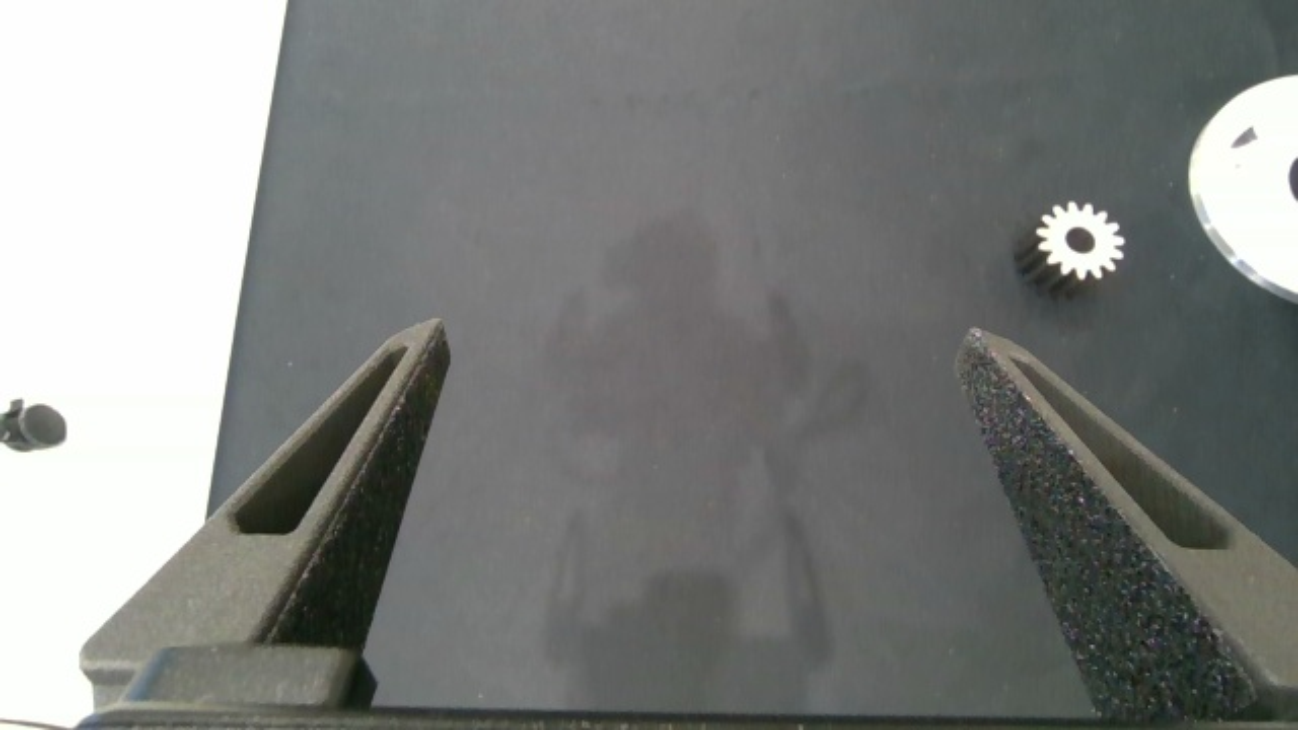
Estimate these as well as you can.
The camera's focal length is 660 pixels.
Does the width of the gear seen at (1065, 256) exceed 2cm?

yes

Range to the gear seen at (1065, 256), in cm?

approx. 33.0cm

